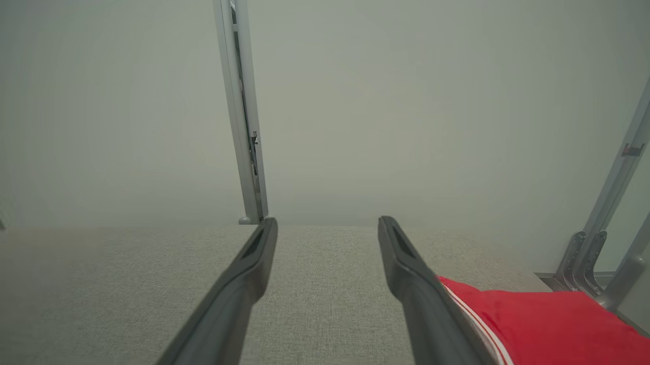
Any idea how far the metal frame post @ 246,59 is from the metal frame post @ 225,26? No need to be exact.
82 mm
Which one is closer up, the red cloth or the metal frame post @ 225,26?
the red cloth
